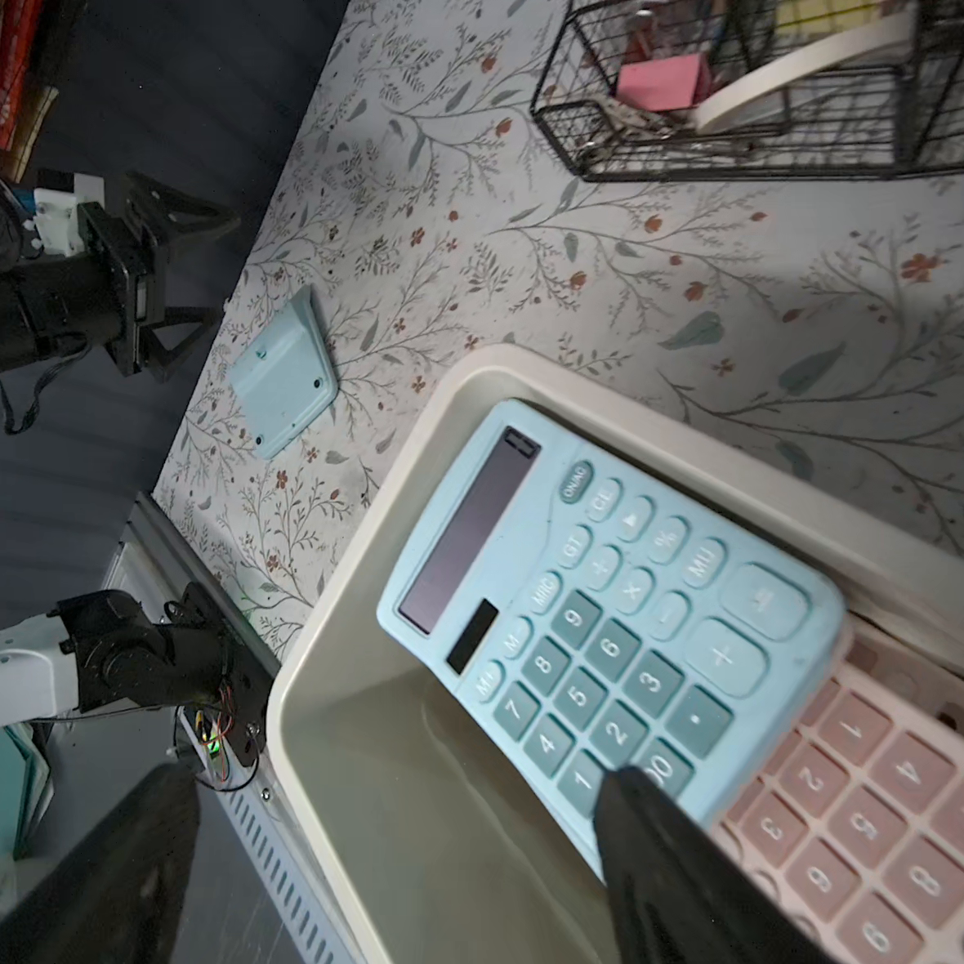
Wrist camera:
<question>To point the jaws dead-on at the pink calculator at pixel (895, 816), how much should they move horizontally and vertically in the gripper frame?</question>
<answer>right by 15.0 cm / down by 7.3 cm</answer>
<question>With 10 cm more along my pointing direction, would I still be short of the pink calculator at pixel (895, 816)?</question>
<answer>no</answer>
